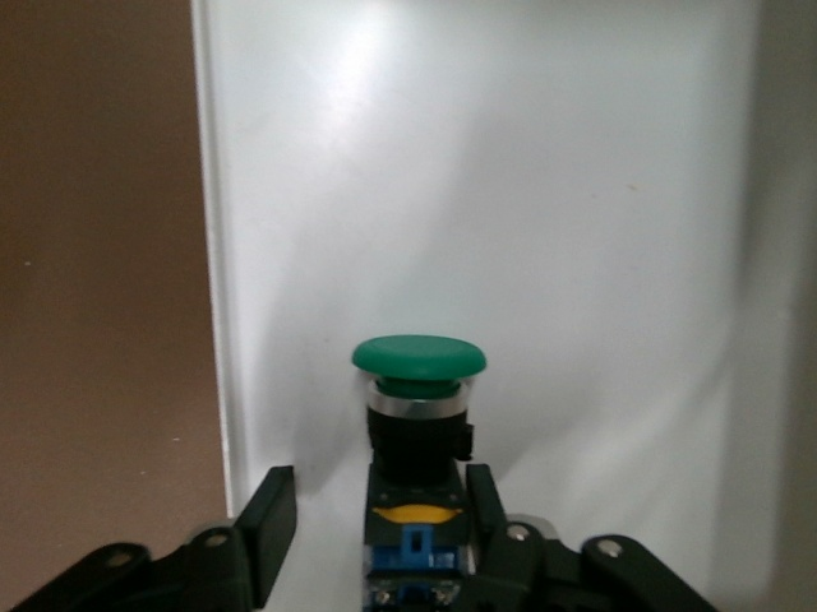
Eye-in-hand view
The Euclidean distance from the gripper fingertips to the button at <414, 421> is 3.9 centimeters.
